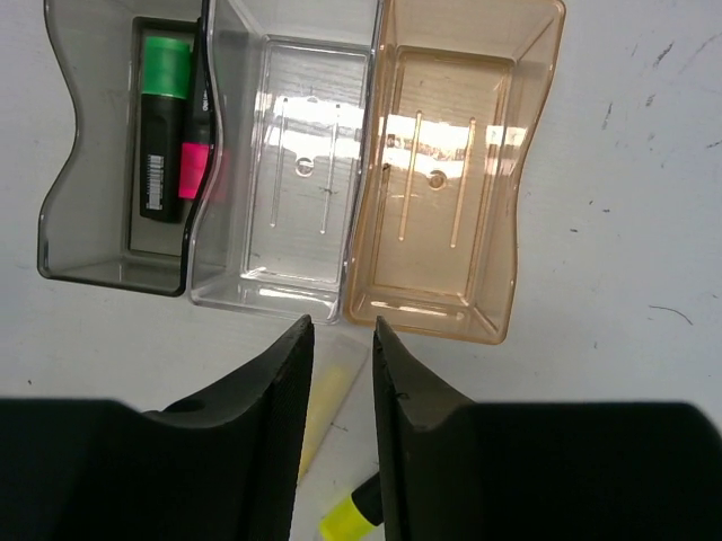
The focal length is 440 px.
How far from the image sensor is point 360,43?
0.856 feet

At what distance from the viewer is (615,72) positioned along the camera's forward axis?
0.830 feet

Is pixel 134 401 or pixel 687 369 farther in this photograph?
pixel 134 401

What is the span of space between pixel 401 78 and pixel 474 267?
0.402ft

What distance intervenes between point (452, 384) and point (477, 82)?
0.613 ft

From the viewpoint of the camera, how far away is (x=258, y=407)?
0.250ft

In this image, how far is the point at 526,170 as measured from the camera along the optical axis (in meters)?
0.265

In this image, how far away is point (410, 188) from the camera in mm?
271

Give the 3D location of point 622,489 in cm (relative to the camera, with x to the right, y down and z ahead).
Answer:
(1.8, 1.5, 3.0)

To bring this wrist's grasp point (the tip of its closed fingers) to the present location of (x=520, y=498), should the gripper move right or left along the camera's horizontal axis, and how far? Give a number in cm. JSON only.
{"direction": "right", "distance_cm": 1.7}

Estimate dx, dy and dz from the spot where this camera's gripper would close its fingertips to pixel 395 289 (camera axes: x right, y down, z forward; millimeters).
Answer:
(28, -9, 130)

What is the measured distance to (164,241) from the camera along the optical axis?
28.6cm

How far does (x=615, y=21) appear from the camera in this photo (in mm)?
249

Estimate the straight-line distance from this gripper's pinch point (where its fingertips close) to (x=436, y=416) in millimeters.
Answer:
81

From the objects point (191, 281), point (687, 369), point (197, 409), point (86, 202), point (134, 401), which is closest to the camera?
point (197, 409)

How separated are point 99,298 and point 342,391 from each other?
0.575 ft

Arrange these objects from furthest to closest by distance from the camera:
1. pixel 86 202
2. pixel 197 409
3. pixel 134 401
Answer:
pixel 134 401
pixel 86 202
pixel 197 409

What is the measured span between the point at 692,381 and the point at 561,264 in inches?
4.42

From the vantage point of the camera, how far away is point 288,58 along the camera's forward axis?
0.871 ft

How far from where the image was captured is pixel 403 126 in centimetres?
26.6

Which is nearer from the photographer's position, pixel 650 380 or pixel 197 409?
pixel 197 409

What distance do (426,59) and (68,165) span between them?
0.688 ft

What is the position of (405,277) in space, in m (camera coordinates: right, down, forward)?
(0.028, 0.000, 0.278)

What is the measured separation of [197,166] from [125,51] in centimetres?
8.9

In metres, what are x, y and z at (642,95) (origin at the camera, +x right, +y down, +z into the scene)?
(0.163, -0.106, 0.253)

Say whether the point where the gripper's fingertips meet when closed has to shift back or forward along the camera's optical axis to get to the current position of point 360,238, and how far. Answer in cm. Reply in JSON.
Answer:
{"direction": "forward", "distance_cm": 6.7}

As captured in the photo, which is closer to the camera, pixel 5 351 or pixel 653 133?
pixel 653 133
